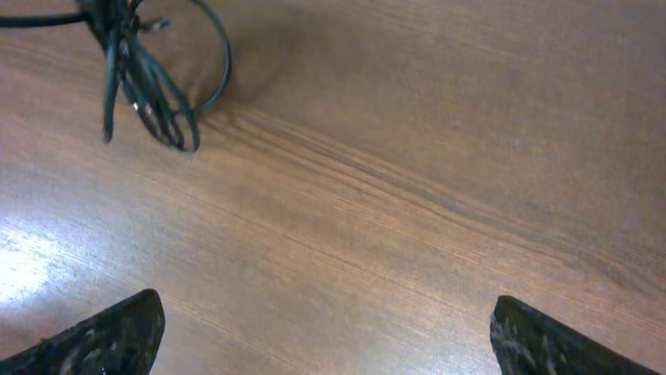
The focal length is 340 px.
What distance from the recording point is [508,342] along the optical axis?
0.281 feet

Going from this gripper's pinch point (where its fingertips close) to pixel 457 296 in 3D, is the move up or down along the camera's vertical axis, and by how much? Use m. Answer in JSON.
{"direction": "down", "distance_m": 0.064}

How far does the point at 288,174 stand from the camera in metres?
0.336

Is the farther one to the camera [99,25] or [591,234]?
[591,234]

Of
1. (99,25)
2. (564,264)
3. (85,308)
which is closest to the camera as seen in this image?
(99,25)

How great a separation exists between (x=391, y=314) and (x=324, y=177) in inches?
5.56

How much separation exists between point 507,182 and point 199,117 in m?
0.315

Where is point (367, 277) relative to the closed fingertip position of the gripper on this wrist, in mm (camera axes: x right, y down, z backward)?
(35, 49, -217)

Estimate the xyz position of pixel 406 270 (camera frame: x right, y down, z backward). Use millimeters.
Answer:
(70, 77, -310)

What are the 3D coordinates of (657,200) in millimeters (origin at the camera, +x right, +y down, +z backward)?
(296, 13, -303)

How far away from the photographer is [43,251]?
34.4 cm

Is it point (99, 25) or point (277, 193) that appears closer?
point (99, 25)

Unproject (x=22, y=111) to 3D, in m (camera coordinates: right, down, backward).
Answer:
(-0.346, -0.084, -0.377)

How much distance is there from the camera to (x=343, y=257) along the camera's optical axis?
317 mm

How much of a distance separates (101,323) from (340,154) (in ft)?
0.907

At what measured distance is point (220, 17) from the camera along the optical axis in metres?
0.377

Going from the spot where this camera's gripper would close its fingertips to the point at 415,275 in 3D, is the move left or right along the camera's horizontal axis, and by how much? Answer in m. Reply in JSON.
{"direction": "right", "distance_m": 0.079}

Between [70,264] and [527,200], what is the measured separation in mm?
452

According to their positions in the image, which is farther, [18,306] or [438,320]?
[18,306]

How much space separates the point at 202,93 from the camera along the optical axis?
1.184 feet

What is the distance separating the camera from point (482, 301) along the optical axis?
300 millimetres

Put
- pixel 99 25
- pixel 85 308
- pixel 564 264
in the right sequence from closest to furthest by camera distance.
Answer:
1. pixel 99 25
2. pixel 564 264
3. pixel 85 308

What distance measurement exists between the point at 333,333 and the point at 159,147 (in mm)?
257

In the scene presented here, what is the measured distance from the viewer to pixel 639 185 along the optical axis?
306 millimetres

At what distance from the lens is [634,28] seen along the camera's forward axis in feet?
1.093

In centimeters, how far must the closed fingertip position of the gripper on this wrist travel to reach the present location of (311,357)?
24.1

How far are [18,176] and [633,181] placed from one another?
619 mm
